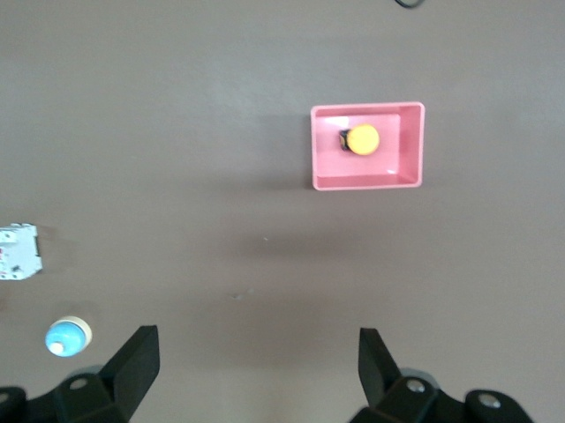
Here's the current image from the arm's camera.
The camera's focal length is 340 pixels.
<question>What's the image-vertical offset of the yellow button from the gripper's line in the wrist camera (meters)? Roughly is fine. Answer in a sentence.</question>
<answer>The end-effector-frame vertical offset from the gripper line to the yellow button comes out to 0.12 meters up.</answer>
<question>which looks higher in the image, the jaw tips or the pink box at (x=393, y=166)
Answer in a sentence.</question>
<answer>The pink box at (x=393, y=166) is higher in the image.</answer>
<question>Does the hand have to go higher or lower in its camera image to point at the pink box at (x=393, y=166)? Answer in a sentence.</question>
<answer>Pointing the TCP at the pink box means moving it in the image up.</answer>
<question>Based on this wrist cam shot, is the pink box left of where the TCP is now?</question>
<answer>no</answer>
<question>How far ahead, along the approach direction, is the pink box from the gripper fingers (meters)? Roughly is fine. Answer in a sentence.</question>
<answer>Moving straight along its axis, the tool tip reaches the level of the pink box after 0.37 meters.</answer>
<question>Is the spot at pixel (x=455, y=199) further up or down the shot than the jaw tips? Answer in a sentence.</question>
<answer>The spot at pixel (x=455, y=199) is further up in the shot.</answer>
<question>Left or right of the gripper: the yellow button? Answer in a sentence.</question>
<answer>In the photo, the yellow button is found to the right of the gripper.</answer>
